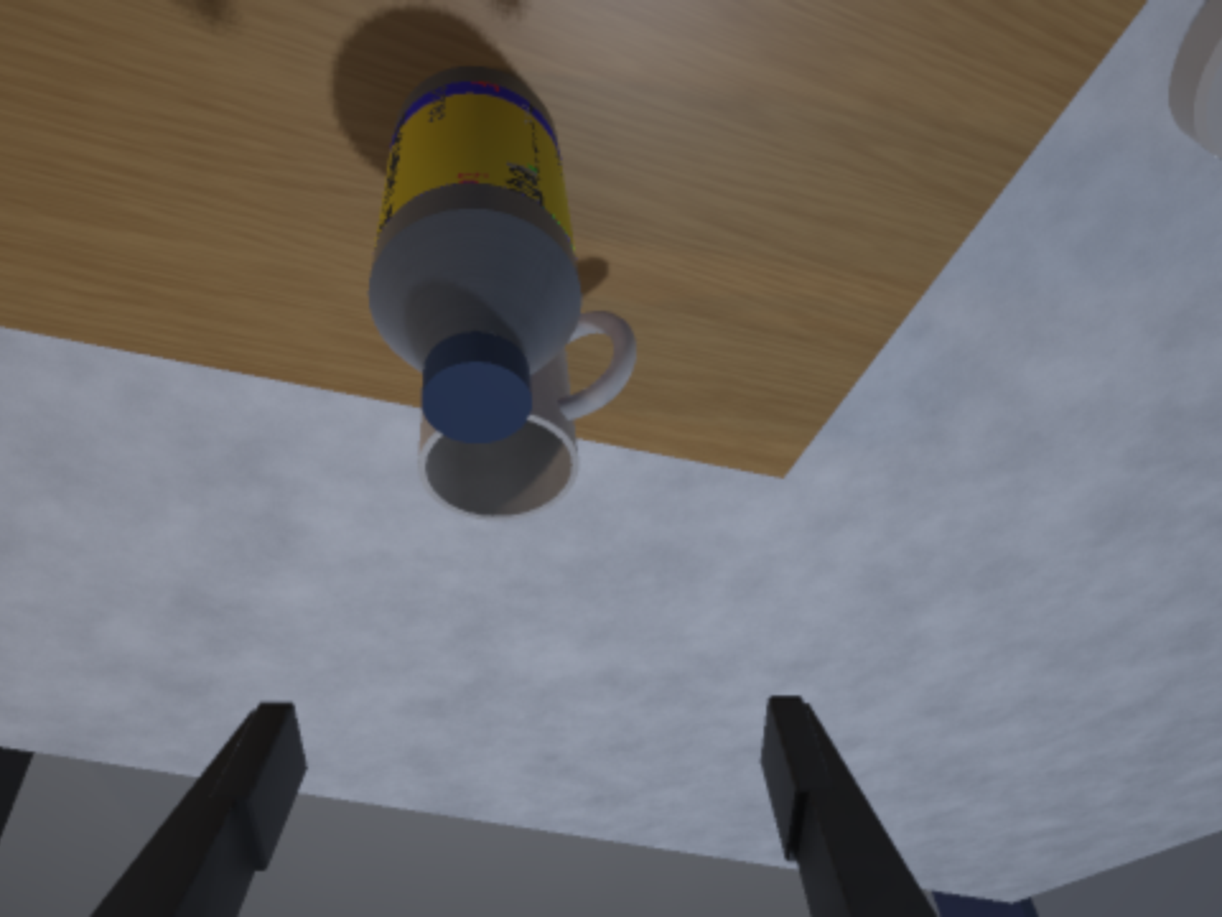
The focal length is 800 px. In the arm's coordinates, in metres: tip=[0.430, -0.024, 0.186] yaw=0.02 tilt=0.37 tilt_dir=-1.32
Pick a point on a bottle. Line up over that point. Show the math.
Bottle: pixel (474, 250)
Where the gripper would land: (516, 382)
Error right in the image ≈ -0.010 m
Error up in the image ≈ 0.018 m
Image right, in the arm's axes = (cos(yaw), sin(yaw)) = (cos(0.02), sin(0.02)) = (1.000, 0.020)
Image up, in the arm's axes = (-sin(yaw), cos(yaw)) = (-0.020, 1.000)
Move = error right * image right + error up * image up = -0.010 * (1.000, 0.020) + 0.018 * (-0.020, 1.000) = (-0.010, 0.018) m
Target = tip + move = (0.430, -0.024) + (-0.010, 0.018) = (0.420, -0.006) m
Distance to move = sqrt((-0.010)^2 + 0.018^2) = 0.021 m
Lined up before the move (within 0.02 m)? 0.021 >= 0.02, so no
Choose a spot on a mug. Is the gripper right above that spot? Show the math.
Mug: pixel (533, 452)
Where the gripper would land: (516, 382)
Error right in the image ≈ 0.002 m
Error up in the image ≈ -0.131 m
Image right, in the arm's axes = (cos(yaw), sin(yaw)) = (cos(0.02), sin(0.02)) = (1.000, 0.020)
Image up, in the arm's axes = (-sin(yaw), cos(yaw)) = (-0.020, 1.000)
Move = error right * image right + error up * image up = 0.002 * (1.000, 0.020) + (-0.131) * (-0.020, 1.000) = (0.005, -0.131) m
Target = tip + move = (0.430, -0.024) + (0.005, -0.131) = (0.435, -0.155) m
Distance to move = sqrt(0.005^2 + (-0.131)^2) = 0.131 m
Lined up (within 0.02 m)? 0.131 >= 0.02, so no
